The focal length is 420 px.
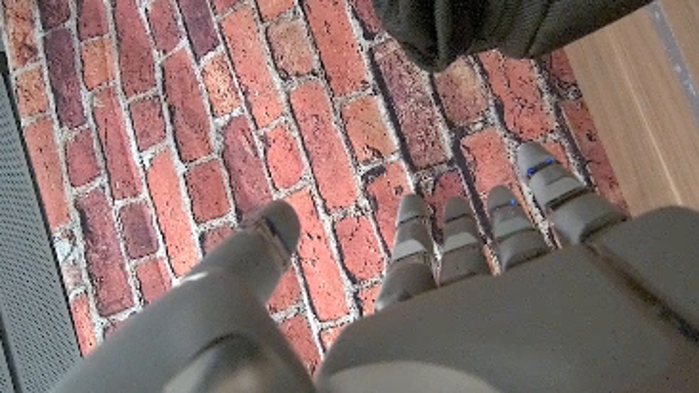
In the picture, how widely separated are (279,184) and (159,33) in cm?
33.2

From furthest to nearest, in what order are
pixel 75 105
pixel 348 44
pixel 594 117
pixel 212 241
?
pixel 75 105
pixel 212 241
pixel 348 44
pixel 594 117

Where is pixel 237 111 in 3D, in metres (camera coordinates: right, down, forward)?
(-0.169, -0.123, 0.687)

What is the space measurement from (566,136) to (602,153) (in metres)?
0.048

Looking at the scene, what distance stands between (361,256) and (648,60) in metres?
0.406

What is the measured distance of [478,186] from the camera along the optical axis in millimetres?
553

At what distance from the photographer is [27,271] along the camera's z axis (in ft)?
4.689

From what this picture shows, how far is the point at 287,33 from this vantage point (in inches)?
25.73

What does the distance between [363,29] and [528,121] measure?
0.861ft

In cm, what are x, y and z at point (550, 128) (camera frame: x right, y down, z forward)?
(26.6, -8.2, 52.6)

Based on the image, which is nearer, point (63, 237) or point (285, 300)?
point (285, 300)

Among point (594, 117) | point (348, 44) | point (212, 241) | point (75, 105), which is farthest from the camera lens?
point (75, 105)

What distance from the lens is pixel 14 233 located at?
1441 millimetres

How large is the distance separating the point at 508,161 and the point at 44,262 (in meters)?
1.516

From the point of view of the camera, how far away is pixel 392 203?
584 millimetres

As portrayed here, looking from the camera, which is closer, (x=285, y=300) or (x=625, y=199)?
(x=625, y=199)

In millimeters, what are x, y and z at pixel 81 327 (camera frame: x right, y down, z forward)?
(-415, 188, 736)

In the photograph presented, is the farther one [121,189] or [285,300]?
[121,189]

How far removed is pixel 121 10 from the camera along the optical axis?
78.7 centimetres

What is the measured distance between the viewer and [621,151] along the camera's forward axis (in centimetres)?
44.5

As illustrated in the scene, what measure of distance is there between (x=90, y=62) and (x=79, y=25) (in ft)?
0.247

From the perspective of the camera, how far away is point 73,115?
789 mm

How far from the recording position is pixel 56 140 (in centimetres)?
79.2
